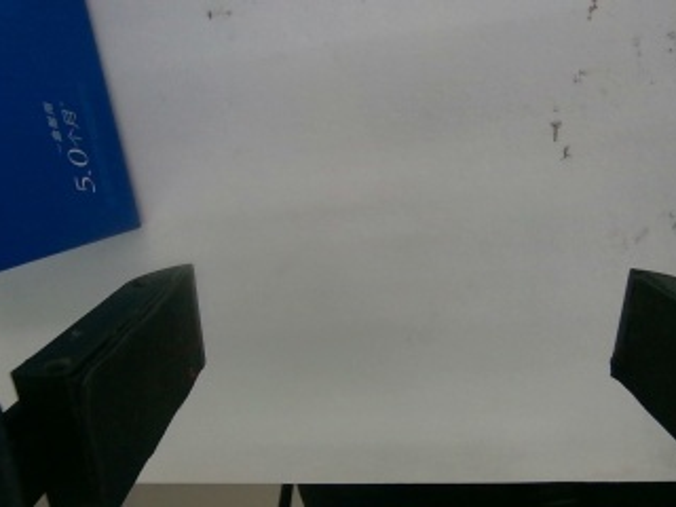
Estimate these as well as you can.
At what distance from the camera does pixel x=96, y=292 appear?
approximately 22.8 centimeters
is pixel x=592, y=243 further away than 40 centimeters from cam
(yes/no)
no
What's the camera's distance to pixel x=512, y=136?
approximately 17.7 centimeters
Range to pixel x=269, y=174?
approximately 19.8 centimeters
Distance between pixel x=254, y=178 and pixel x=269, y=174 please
approximately 0.7 centimeters
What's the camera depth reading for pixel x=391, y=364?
approximately 21.0 centimeters
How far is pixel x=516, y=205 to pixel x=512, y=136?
approximately 2.8 centimeters
